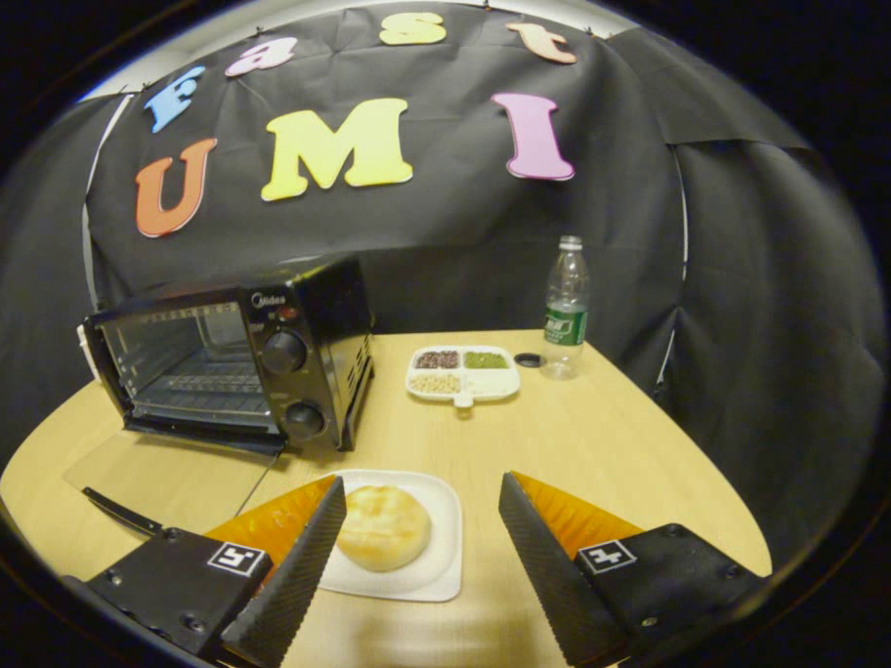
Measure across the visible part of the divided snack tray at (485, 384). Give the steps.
Physical size: about 15.3 cm
Edges: (406, 375), (518, 375)
Apparent size = 518 - 406 = 112 px
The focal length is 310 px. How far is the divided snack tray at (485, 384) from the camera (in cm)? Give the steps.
Depth = focal length * physical size / apparent size = 310 * 15.3 / 112 = 42.3 cm
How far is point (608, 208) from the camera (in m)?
0.535
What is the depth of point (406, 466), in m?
0.292
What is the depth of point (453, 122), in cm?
49.6
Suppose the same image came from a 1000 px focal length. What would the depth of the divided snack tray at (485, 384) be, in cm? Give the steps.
Depth = focal length * physical size / apparent size = 1000 * 15.3 / 112 = 136.6 cm
